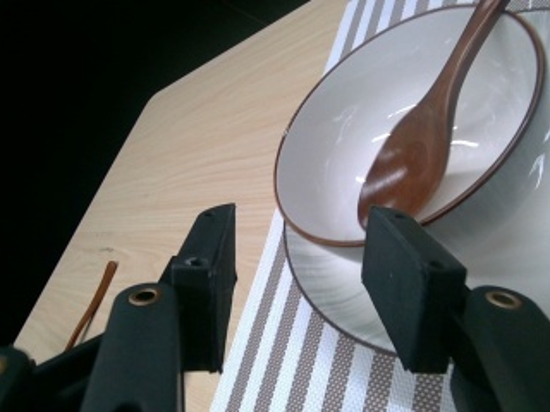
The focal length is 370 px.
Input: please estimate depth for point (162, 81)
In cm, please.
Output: 140.6cm.
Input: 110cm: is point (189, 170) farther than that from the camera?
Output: No.
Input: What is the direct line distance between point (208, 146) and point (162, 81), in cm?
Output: 110.3cm.
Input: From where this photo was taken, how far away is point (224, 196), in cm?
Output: 36.0cm.
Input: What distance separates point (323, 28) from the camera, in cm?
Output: 39.6cm.
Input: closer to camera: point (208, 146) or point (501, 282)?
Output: Point (501, 282).
